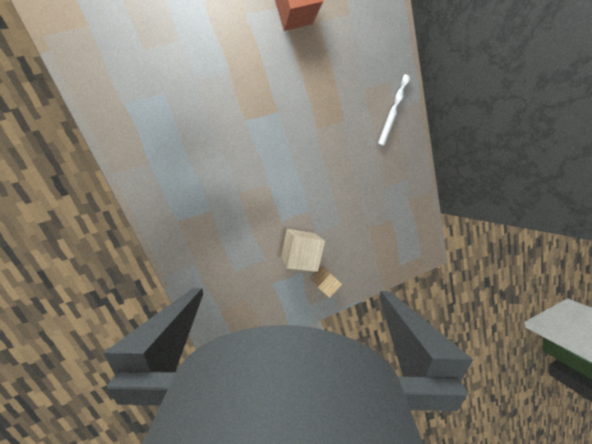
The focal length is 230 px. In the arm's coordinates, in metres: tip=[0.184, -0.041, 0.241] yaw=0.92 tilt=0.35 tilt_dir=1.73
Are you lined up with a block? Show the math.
Block: at (302, 250)
Spot straight below the gripper: (258, 220)
Error right in the picture: about 0.058 m
Error up in the picture: about -0.037 m
Picture right, in the arm's axes = (cos(yaw), sin(yaw)) = (cos(0.92), sin(0.92)) = (0.606, 0.796)
Picture up, in the arm's axes = (-sin(yaw), cos(yaw)) = (-0.796, 0.606)
Move = error right * picture right + error up * picture up = 0.058 * (0.606, 0.796) + (-0.037) * (-0.796, 0.606) = (0.065, 0.024) m
Target = tip + move = (0.184, -0.041) + (0.065, 0.024) = (0.249, -0.017) m
Distance to move = sqrt(0.065^2 + 0.024^2) = 0.069 m
Lined up (within 0.02 m)? 0.069 >= 0.02, so no
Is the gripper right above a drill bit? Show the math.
Drill bit: at (393, 112)
Spot straight below the gripper: (258, 220)
Error right in the picture: about 0.218 m
Error up in the picture: about 0.174 m
Picture right, in the arm's axes = (cos(yaw), sin(yaw)) = (cos(0.92), sin(0.92)) = (0.606, 0.796)
Picture up, in the arm's axes = (-sin(yaw), cos(yaw)) = (-0.796, 0.606)
Move = error right * picture right + error up * picture up = 0.218 * (0.606, 0.796) + 0.174 * (-0.796, 0.606) = (-0.006, 0.279) m
Target = tip + move = (0.184, -0.041) + (-0.006, 0.279) = (0.178, 0.238) m
Distance to move = sqrt((-0.006)^2 + 0.279^2) = 0.279 m
Lined up (within 0.02 m)? 0.279 >= 0.02, so no
